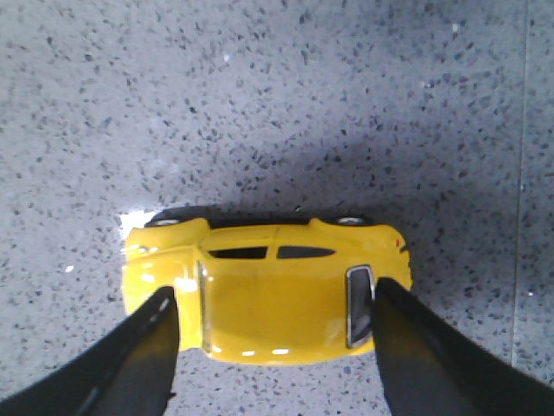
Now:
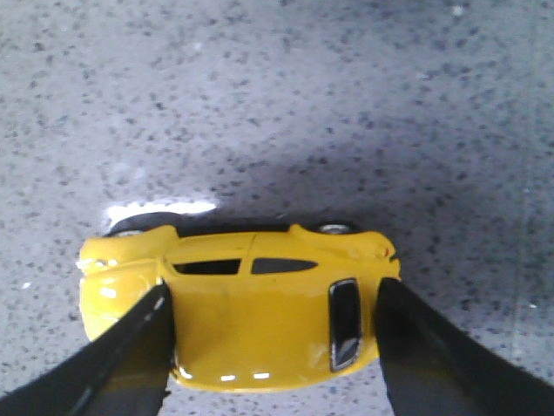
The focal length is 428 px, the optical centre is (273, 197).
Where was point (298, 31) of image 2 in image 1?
[314, 45]
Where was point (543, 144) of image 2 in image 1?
[536, 146]
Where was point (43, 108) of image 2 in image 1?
[90, 111]
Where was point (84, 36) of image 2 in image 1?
[127, 49]
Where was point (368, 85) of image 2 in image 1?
[377, 91]
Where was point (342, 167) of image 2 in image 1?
[354, 164]
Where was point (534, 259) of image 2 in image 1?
[530, 250]
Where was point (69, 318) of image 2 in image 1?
[107, 299]
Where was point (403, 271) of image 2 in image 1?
[412, 261]
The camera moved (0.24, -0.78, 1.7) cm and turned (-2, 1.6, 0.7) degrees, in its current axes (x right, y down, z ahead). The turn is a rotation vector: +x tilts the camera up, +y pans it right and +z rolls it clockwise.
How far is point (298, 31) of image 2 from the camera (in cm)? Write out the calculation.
Match in image 1: (314, 45)
Lens distortion: small
Corrected for the turn = (314, 45) rotated by (2, -1.6, -0.7) degrees = (300, 28)
Shift in y = 28 − 31 = -3 px, too small to triangulate
Depth by eye ≈ 13.7 cm
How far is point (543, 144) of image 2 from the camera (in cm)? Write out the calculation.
Match in image 1: (536, 146)
Lens distortion: small
Corrected for the turn = (536, 146) rotated by (2, -1.6, -0.7) degrees = (520, 129)
Shift in x = 520 − 543 = -23 px
Pixels from centre = 520 − 273 = 247 px
Depth = (focal length × move right − pixels from centre × move ahead) ÷ shift = (428 × 0.24 − 247 × 1.7) ÷ (-23) = (102.72 − 419.9) ÷ (-23) = -317.18 ÷ (-23) = 13.8 cm
